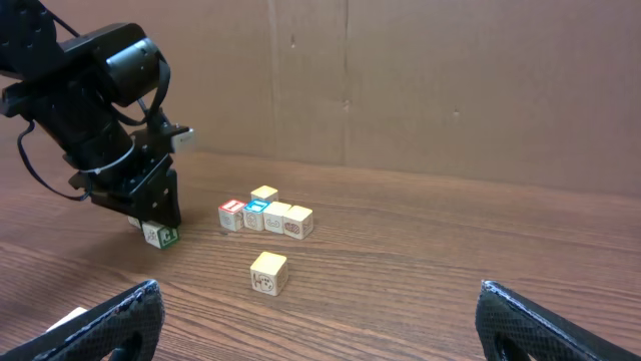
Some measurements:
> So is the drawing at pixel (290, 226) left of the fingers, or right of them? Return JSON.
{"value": "left"}
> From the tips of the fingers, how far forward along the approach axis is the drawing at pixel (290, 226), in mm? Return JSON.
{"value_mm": 295}
